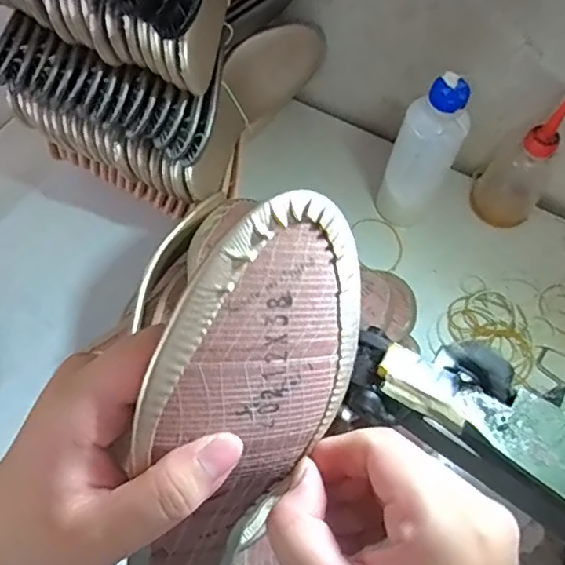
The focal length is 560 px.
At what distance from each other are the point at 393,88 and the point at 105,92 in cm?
30.0

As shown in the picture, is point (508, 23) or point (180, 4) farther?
point (508, 23)

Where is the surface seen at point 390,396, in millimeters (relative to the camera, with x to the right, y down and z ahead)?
(65, 69, 343)

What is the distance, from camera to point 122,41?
389mm

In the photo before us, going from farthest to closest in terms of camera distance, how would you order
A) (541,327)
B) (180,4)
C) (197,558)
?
1. (541,327)
2. (180,4)
3. (197,558)

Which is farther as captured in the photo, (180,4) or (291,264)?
(180,4)

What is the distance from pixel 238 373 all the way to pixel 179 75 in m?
0.264

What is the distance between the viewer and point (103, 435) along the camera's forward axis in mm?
203

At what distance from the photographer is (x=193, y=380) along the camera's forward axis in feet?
0.648

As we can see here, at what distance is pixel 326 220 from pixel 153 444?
0.101 m

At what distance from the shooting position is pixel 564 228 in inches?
23.77

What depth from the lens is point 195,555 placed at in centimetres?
27.3

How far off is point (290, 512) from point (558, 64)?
18.54 inches

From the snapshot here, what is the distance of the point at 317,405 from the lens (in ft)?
0.734

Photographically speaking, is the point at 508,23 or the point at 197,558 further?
the point at 508,23

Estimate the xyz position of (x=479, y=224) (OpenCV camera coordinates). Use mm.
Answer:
(212, -63, 606)

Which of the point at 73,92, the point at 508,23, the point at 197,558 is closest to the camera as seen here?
the point at 197,558

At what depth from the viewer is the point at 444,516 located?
183mm

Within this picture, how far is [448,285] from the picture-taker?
57.2 cm

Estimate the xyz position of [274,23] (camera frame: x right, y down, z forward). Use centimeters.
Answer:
(-0.8, -25.8, 56.4)

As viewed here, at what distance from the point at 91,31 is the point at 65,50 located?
61mm

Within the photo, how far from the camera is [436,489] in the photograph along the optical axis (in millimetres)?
193

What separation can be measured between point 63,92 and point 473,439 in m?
0.385
